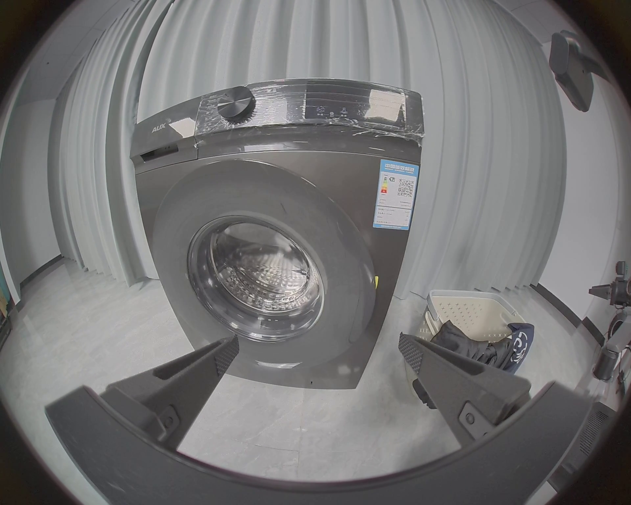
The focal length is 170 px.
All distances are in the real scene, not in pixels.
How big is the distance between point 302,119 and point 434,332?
60.2 cm

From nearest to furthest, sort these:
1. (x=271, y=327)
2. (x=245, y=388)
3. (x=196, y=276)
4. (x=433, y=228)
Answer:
1. (x=196, y=276)
2. (x=271, y=327)
3. (x=245, y=388)
4. (x=433, y=228)

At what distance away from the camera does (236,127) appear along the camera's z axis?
0.689ft

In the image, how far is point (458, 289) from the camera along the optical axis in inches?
39.55

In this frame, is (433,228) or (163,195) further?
(433,228)

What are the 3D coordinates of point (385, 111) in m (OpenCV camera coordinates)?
(0.103, -0.205, 0.194)

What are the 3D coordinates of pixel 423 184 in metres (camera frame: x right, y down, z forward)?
(0.541, -0.340, 0.736)

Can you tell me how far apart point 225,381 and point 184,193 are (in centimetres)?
65.7

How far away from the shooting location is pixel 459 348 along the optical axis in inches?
11.93

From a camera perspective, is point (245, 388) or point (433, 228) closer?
point (245, 388)

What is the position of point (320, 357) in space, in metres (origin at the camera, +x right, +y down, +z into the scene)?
(0.012, 0.238, 0.349)

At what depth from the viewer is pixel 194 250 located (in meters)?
0.313

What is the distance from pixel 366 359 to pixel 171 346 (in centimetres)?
84.5

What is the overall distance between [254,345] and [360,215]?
39.1cm

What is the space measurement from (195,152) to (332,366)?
0.595 metres

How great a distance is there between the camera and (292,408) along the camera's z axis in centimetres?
44.9

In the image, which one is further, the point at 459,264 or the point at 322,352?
the point at 459,264

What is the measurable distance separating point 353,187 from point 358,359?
43.4 centimetres

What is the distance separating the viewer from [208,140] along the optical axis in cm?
22.2

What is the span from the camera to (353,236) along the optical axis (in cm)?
23.5

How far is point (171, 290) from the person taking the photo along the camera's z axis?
326 millimetres

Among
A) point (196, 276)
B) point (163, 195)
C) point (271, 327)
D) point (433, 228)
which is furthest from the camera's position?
point (433, 228)

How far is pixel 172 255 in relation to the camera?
294 mm
